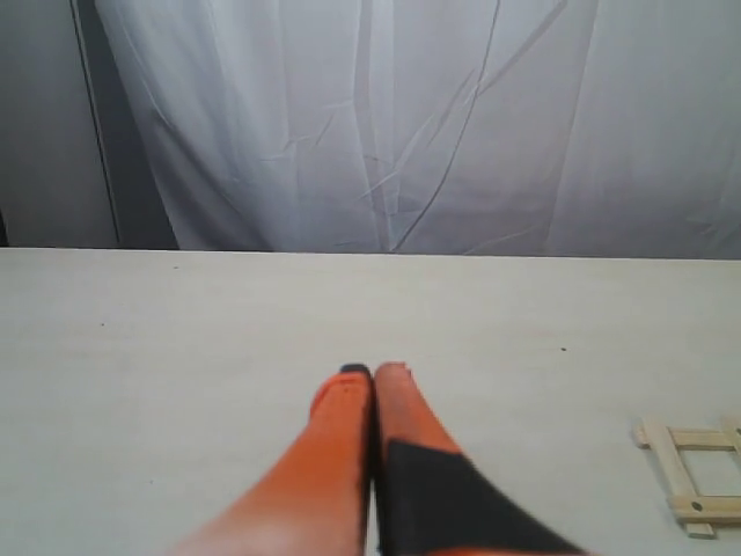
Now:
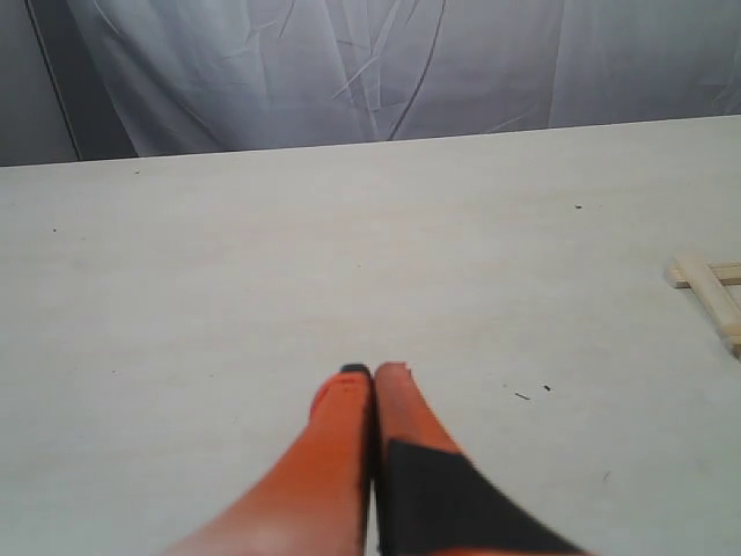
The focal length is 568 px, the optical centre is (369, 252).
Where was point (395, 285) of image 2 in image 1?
hidden
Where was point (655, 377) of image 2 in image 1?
[610, 539]
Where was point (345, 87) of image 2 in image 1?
[367, 193]
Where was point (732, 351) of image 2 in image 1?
[678, 521]
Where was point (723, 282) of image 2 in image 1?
[679, 447]
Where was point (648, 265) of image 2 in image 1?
[618, 420]
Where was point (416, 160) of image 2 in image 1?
[425, 279]
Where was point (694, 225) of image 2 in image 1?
[662, 380]
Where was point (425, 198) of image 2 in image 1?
[430, 324]
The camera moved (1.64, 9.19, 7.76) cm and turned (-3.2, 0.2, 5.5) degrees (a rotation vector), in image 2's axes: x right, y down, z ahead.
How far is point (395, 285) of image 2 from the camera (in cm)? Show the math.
Match in image 1: hidden, so can't triangulate
Estimated depth ≈ 44.4 cm
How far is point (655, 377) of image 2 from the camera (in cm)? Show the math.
Match in image 1: (610, 539)
Lens distortion: small
Corrected for the turn = (610, 539) rotated by (3.2, -0.2, -5.5) degrees = (626, 476)
Parallax in y = 476 - 377 = 99 px
Pixels from centre = 476 - 252 = 224 px
Depth = (focal length × move down - pixels from centre × move ahead) / parallax = (568 × 9.19 - 224 × 7.76) / 99 = (5219.92 - 1738.24) / 99 = 3481.68 / 99 = 35.2 cm
